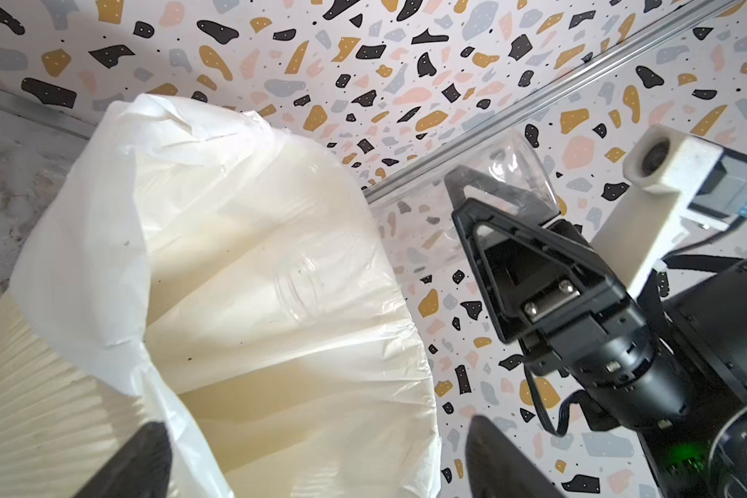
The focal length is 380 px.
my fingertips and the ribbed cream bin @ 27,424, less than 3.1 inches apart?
nope
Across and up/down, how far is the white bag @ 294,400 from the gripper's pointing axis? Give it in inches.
left: 0.9 inches, down: 7.8 inches
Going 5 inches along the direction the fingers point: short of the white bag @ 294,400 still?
yep
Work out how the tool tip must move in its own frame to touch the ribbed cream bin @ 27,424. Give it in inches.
left: 5.4 inches, down: 2.8 inches, forward: 2.2 inches
